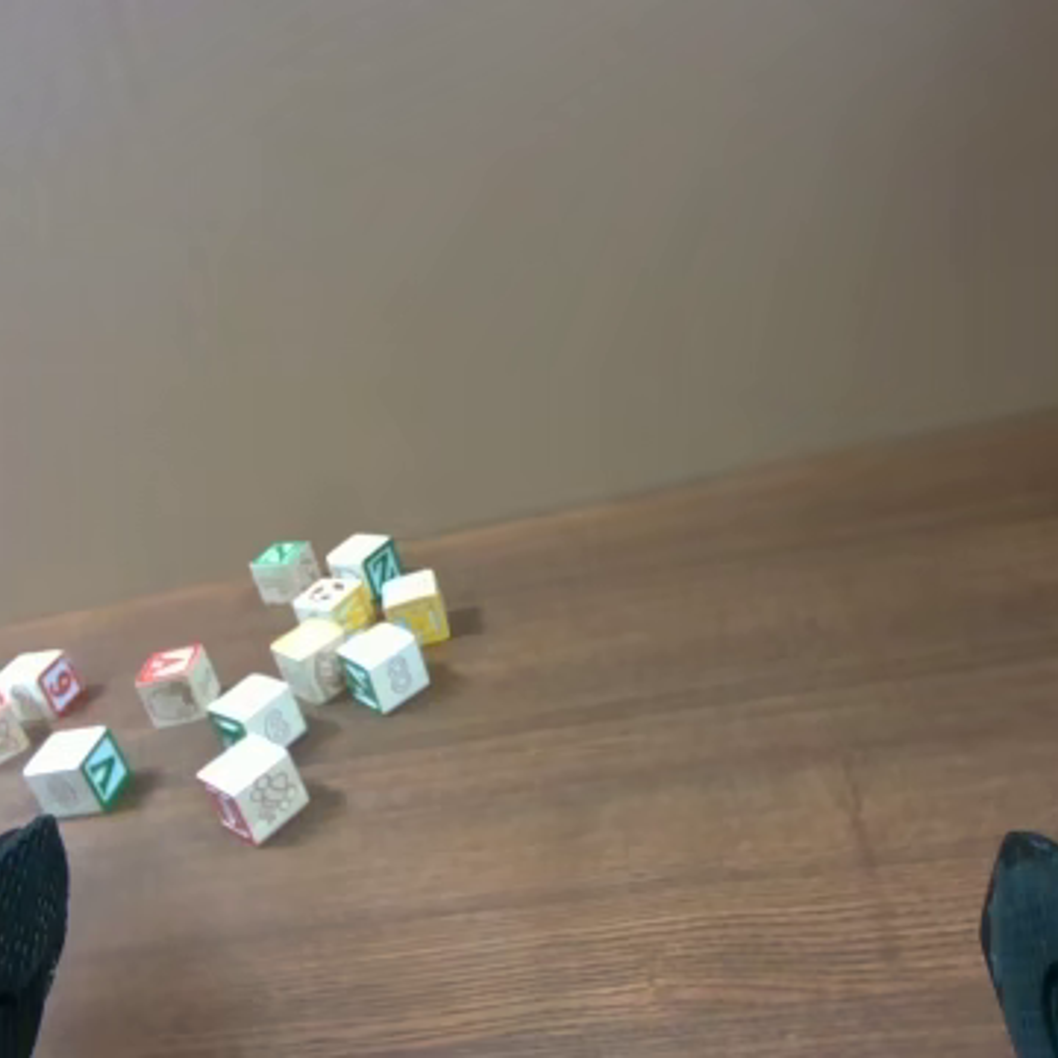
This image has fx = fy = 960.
the pale wooden figure-eight cube @ (251,777) measured width - 3.5 cm
estimated depth of the pale wooden figure-eight cube @ (251,777) - 39.6 cm
